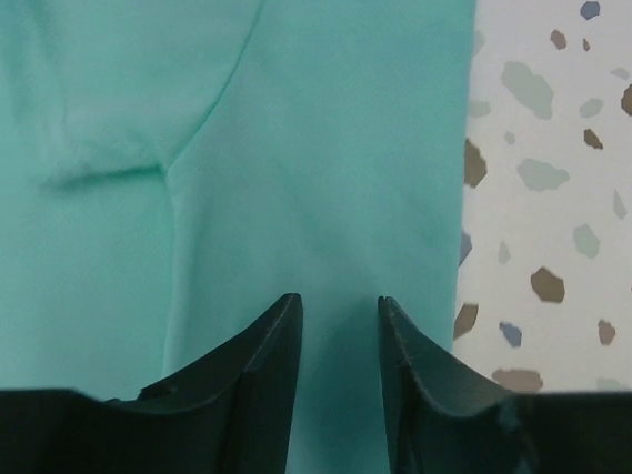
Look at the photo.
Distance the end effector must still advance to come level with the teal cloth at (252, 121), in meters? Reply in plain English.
The approach depth from the fingertips to the teal cloth is about 0.057 m.
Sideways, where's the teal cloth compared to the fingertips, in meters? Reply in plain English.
The lateral move that lines the hand up with the teal cloth is 0.032 m to the left.
